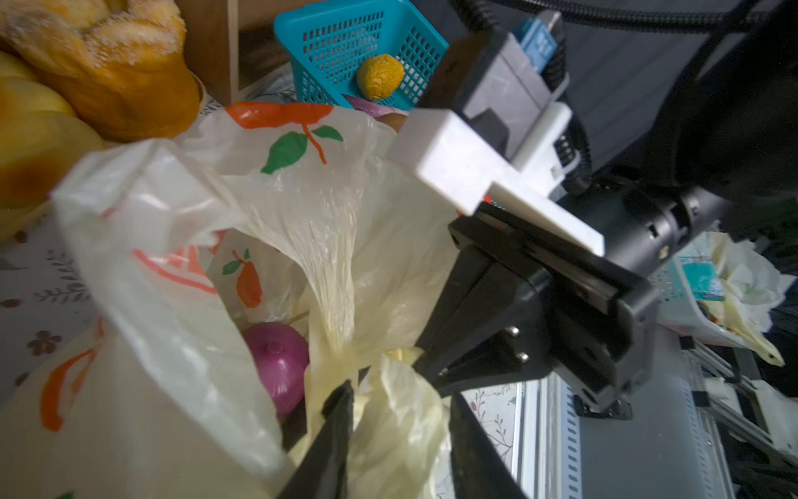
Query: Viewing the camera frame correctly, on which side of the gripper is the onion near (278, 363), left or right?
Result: Left
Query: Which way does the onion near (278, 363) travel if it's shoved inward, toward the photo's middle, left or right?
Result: Right
